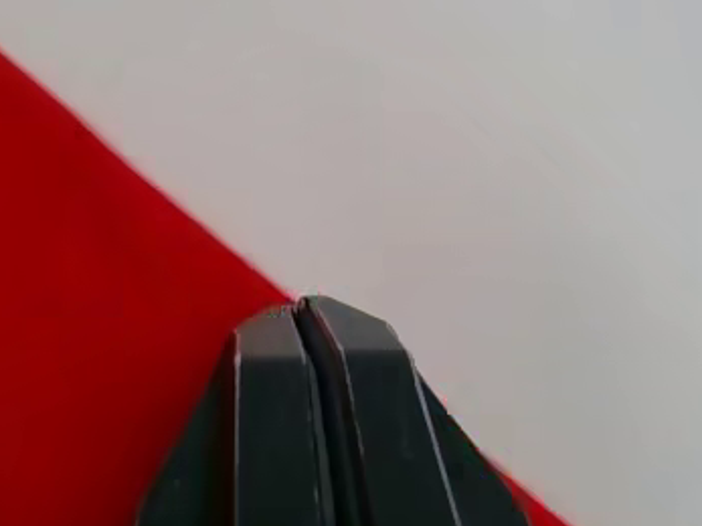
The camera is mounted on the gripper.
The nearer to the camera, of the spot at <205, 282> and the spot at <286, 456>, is the spot at <286, 456>.
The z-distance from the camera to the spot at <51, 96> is 11.7 cm.
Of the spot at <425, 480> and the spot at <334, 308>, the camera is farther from the spot at <334, 308>.
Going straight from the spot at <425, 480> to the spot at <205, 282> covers 5.2 cm.
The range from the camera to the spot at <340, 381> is 6.8 cm.
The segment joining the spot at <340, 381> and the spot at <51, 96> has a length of 7.5 cm.
